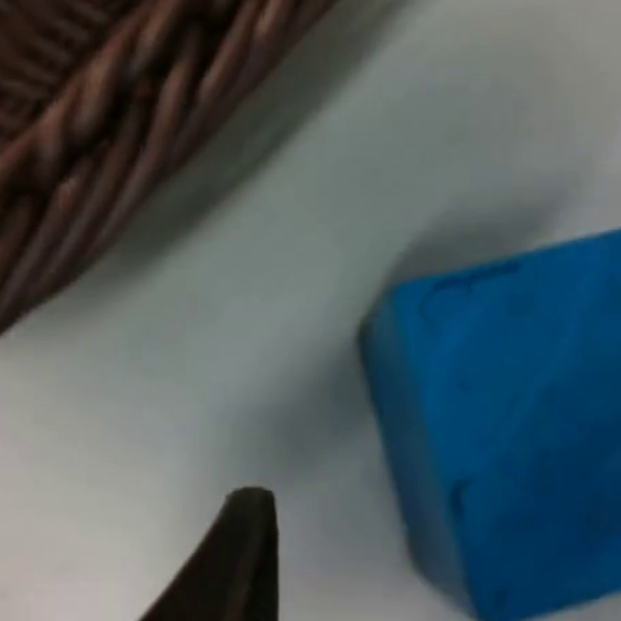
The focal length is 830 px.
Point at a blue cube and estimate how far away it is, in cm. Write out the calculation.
Position in the image: (575, 404)
Opposite edges: (528, 253), (615, 591)
Apparent size = sqrt((615 - 528)^2 + (591 - 253)^2) = 349 px
Physical size ≈ 4.9 cm
Distance = focal length * physical size / apparent size = 830 * 4.9 / 349 = 11.7 cm
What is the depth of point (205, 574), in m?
0.088
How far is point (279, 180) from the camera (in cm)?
17.2
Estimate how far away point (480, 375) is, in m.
0.118
